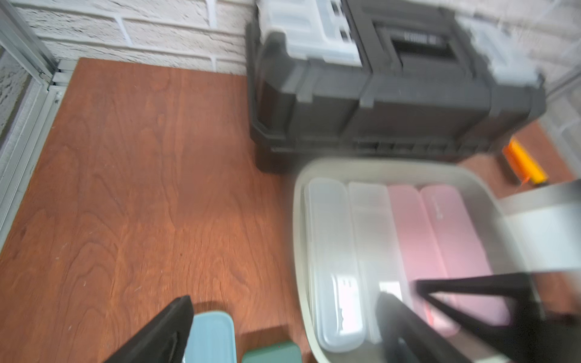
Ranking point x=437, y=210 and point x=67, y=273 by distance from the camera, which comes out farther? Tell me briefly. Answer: Point x=437, y=210, it's more distant.
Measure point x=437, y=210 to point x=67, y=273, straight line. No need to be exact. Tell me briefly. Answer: It comes to 55 cm.
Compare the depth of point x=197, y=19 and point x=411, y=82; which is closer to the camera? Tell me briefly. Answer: Point x=411, y=82 is the nearer one.
